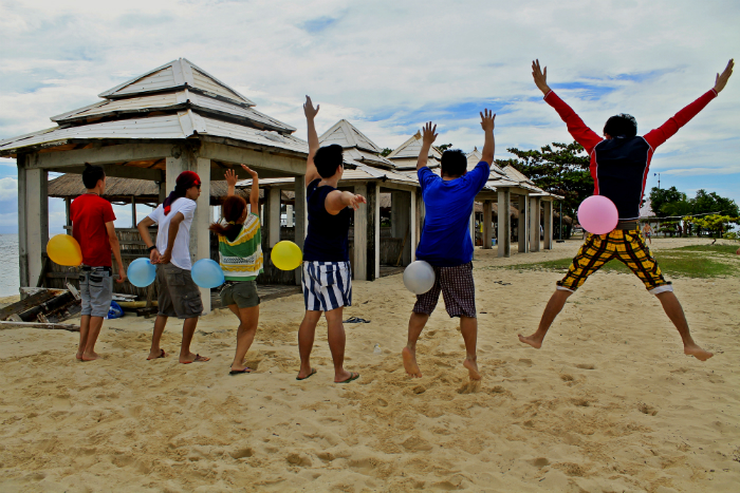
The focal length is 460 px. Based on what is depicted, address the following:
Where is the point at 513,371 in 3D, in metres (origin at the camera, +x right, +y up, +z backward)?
(1.31, -1.14, -4.22)

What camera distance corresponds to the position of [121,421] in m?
3.15

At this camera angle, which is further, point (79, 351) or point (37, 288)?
point (37, 288)

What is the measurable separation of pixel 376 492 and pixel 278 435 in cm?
89

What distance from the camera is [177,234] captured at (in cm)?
426

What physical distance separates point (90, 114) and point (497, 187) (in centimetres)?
1581

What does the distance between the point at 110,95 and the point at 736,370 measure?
390 inches

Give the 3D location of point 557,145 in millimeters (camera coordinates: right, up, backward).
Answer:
(15959, 8631, -39156)

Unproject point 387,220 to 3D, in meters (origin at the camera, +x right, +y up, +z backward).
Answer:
(1.24, 1.87, -32.66)

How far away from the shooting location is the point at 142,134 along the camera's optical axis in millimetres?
6312

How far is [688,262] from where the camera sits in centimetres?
1475

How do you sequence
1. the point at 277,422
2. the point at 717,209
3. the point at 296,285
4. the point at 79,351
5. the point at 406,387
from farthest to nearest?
the point at 717,209, the point at 296,285, the point at 79,351, the point at 406,387, the point at 277,422

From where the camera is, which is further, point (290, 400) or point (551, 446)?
point (290, 400)

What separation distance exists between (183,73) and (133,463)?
25.4 feet

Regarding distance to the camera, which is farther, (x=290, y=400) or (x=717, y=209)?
(x=717, y=209)

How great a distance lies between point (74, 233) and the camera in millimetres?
4609

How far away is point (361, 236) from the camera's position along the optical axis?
12.0 meters

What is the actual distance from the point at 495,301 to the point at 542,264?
27.0ft

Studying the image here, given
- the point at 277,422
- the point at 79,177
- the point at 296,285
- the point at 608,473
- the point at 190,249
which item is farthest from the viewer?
the point at 79,177

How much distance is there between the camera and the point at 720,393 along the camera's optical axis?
3.62 meters

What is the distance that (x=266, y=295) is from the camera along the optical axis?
9.19 metres

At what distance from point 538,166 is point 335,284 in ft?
125

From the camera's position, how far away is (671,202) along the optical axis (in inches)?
2345
